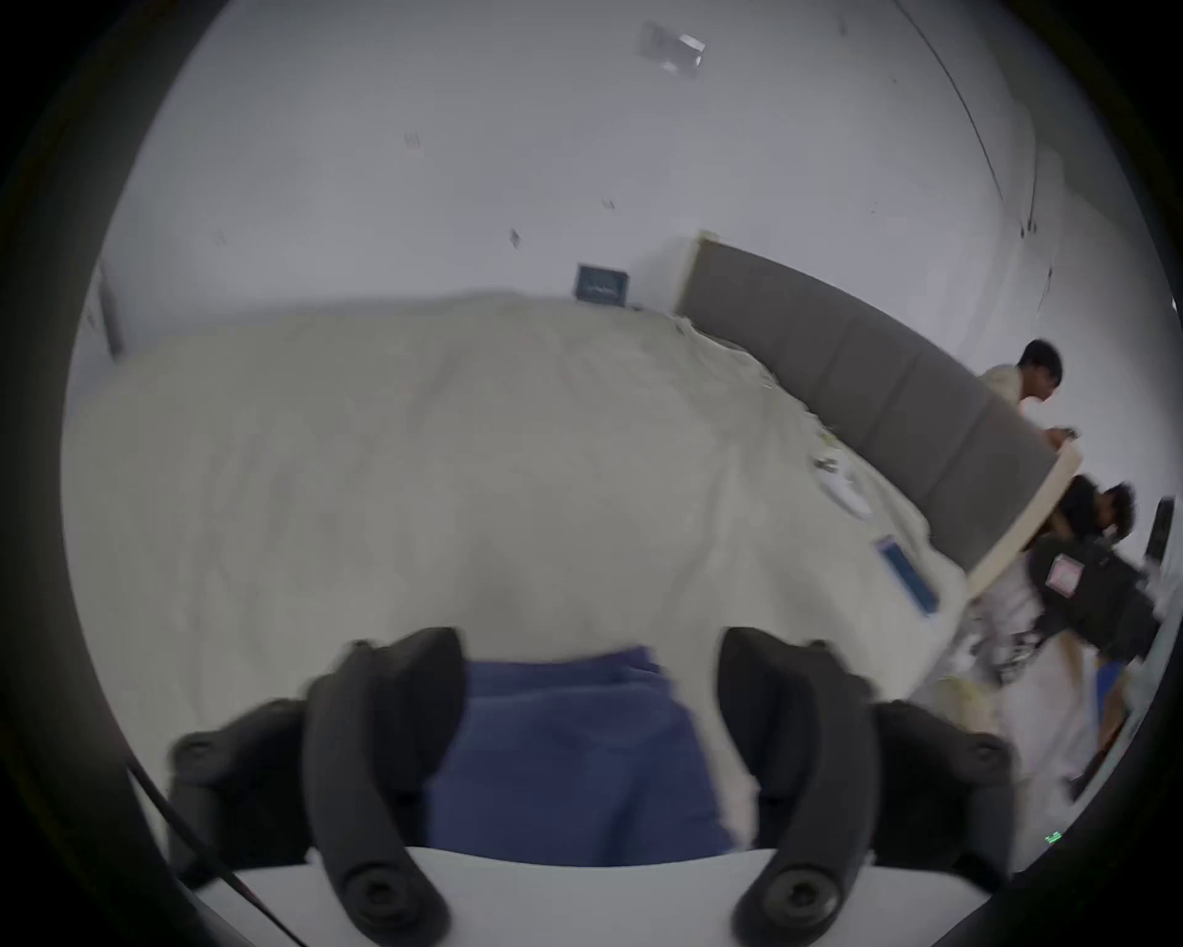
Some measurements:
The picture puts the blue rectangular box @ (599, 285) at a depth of 106.4cm.
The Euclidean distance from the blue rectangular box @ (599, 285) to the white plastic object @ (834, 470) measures 93.2cm.
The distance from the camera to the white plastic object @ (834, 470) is 48.4cm.
